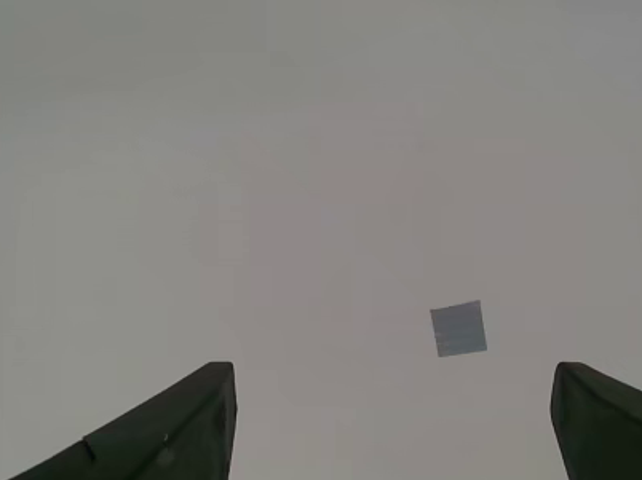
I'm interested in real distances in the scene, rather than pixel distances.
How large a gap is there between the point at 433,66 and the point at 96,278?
0.20 meters

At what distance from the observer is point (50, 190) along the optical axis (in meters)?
0.33

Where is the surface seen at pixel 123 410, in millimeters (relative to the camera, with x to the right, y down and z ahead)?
(-100, 86, 312)

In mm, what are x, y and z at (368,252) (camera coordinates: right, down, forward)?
(23, 6, 301)

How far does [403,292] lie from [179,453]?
228 millimetres

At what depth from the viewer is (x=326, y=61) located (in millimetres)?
311

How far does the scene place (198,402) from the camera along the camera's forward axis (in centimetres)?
8.5

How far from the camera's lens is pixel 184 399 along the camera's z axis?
86 millimetres

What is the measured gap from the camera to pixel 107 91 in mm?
327

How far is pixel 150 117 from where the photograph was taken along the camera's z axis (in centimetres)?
32.2

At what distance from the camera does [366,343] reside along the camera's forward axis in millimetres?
297

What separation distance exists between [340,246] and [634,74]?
157 millimetres

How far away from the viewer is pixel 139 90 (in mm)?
324

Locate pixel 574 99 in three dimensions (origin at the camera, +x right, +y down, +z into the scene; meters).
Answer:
(0.117, -0.065, 0.292)

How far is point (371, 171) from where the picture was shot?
0.996ft

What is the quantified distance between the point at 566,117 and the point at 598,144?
0.76 inches

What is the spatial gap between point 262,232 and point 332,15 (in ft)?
0.36

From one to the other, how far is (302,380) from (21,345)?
149 mm
